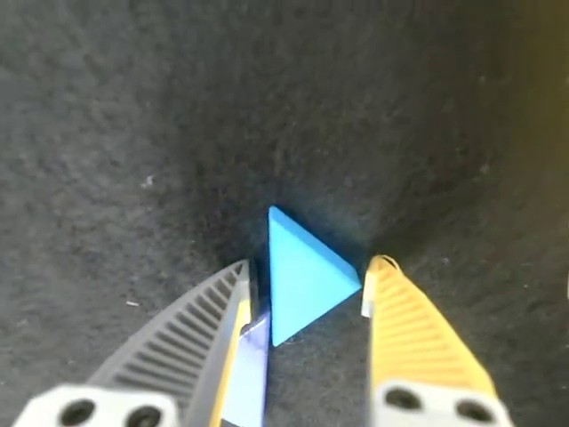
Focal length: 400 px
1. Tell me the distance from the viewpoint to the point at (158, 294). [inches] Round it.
about 4 inches
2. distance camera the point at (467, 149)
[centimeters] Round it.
about 9 centimeters
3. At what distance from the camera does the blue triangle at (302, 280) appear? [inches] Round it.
about 4 inches
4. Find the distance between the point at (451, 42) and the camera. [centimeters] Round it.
about 8 centimeters
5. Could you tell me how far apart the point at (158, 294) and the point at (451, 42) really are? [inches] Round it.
about 4 inches
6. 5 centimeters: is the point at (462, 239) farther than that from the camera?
yep
